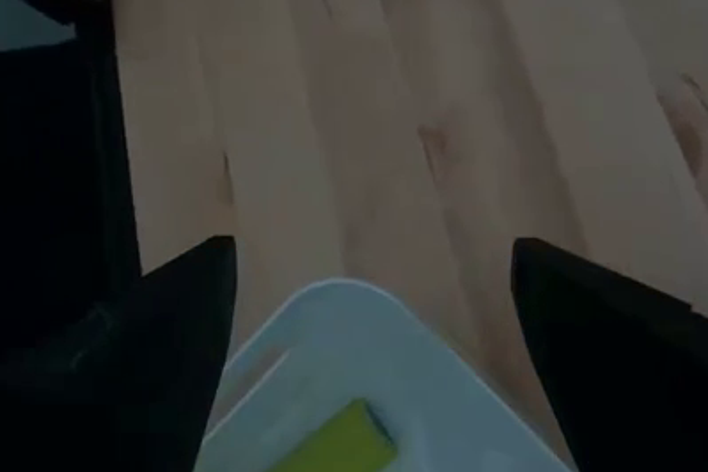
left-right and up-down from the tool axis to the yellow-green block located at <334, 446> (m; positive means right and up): [-0.007, -0.131]
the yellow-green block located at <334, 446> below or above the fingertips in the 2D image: below
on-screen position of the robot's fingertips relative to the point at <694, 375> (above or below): above
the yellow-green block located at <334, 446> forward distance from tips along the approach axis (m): 0.078
